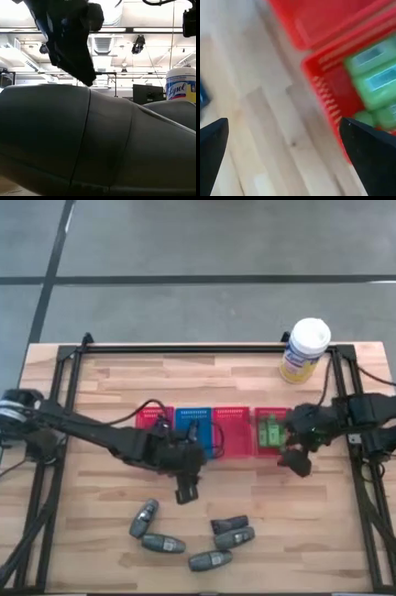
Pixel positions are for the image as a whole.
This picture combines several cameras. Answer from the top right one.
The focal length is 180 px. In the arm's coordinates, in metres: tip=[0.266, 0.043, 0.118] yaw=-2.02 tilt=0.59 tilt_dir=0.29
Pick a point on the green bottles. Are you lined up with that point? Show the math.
Green bottles: pixel (395, 71)
Where the gripper would land: (321, 118)
Offset right in the image: about 0.072 m
Offset up in the image: about 0.045 m
Image right, in the arm's axes = (cos(yaw), sin(yaw)) = (cos(-2.02), sin(-2.02)) = (-0.434, -0.901)
Image up, in the arm's axes = (-sin(yaw), cos(yaw)) = (0.901, -0.434)
Move = offset right * image right + offset up * image up = 0.072 * (-0.434, -0.901) + 0.045 * (0.901, -0.434) = (0.009, -0.084) m
Target = tip + move = (0.266, 0.043) + (0.009, -0.084) = (0.275, -0.041) m
Length of the move = sqrt(0.009^2 + (-0.084)^2) = 0.084 m
Lined up (within 0.02 m)? 0.084 >= 0.02, so no
